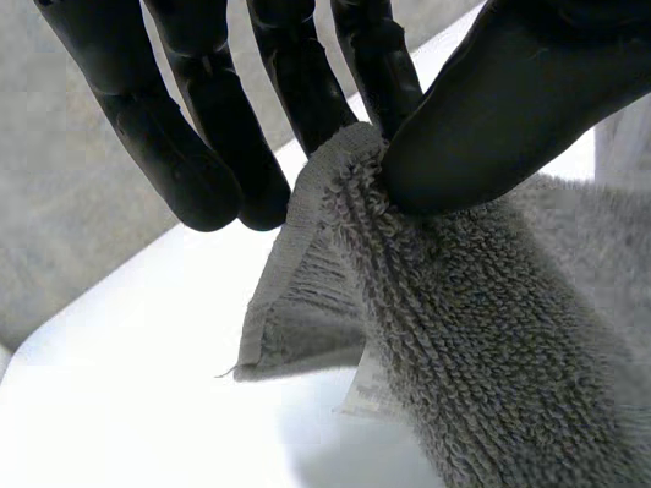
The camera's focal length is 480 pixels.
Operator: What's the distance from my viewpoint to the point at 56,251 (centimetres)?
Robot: I'd estimate 65.4cm.
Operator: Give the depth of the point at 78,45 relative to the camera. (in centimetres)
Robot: Close to 11.2cm.
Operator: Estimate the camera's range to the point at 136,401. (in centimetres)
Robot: 37.4cm from the camera.
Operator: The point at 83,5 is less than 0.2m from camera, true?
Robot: Yes
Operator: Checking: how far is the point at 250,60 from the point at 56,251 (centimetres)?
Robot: Roughly 36.9cm.
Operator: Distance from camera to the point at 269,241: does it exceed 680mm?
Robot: No
